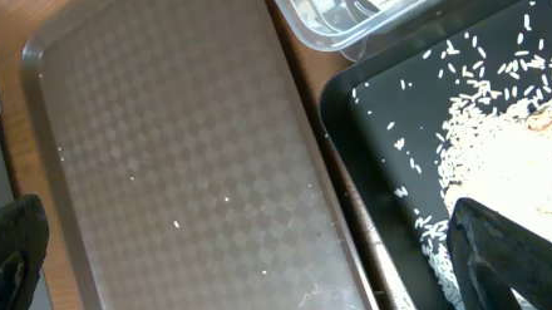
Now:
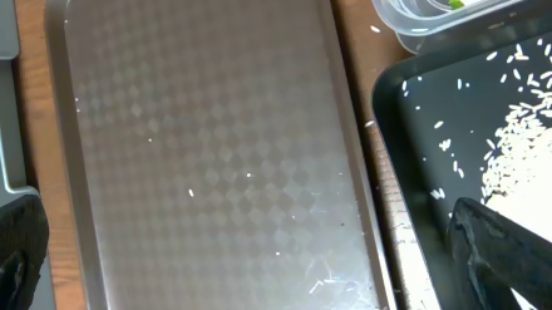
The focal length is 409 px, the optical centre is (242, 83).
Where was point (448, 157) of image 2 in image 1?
[404, 155]
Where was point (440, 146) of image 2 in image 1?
[396, 145]
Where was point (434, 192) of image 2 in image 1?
[397, 191]
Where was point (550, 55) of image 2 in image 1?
[477, 46]
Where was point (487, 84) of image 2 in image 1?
[427, 81]
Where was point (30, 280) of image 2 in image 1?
on the gripper
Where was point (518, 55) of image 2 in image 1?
[450, 50]
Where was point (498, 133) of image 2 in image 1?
[445, 126]
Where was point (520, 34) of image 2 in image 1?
[447, 30]
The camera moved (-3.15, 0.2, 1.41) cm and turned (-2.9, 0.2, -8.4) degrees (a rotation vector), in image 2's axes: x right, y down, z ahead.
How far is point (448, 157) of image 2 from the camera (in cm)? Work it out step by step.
Same point in image 1: (404, 155)
Lens distortion: small
Corrected for the turn = (404, 155) rotated by (2.9, -0.2, 8.4) degrees = (390, 156)
Disparity in x = 390 − 448 = -58 px
Pixels from centre = 390 − 242 = 148 px
Depth = (focal length × move right − pixels from centre × move ahead) ÷ disparity = (409 × (-3.15) − 148 × 1.41) ÷ (-58) = (-1288.35 − 208.68) ÷ (-58) = -1497.03 ÷ (-58) = 25.8 cm
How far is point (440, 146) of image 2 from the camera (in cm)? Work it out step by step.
Same point in image 1: (396, 145)
Lens distortion: small
Corrected for the turn = (396, 145) rotated by (2.9, -0.2, 8.4) degrees = (384, 145)
Disparity in x = 384 − 440 = -56 px
Pixels from centre = 384 − 242 = 142 px
Depth = (focal length × move right − pixels from centre × move ahead) ÷ disparity = (409 × (-3.15) − 142 × 1.41) ÷ (-56) = (-1288.35 − 200.22) ÷ (-56) = -1488.57 ÷ (-56) = 26.6 cm
